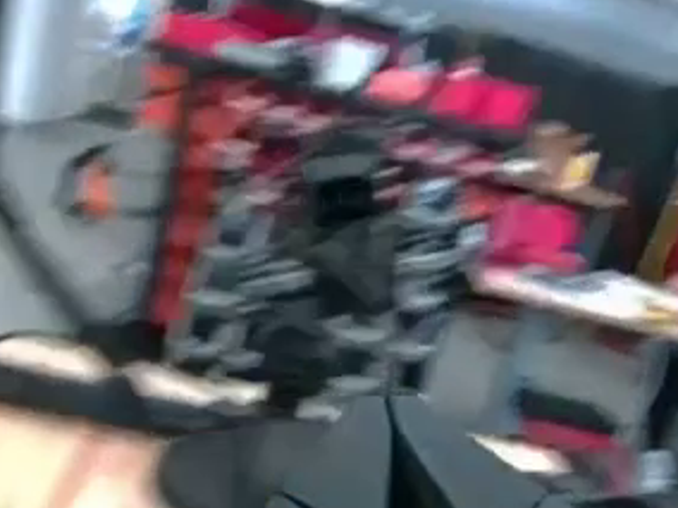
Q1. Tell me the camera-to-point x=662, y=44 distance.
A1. roughly 433 centimeters

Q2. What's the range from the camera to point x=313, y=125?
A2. roughly 230 centimeters

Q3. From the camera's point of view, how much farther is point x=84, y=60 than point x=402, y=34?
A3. roughly 119 centimeters

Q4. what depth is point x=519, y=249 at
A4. roughly 255 centimeters

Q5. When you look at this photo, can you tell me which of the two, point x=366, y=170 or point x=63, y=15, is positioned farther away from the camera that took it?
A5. point x=63, y=15

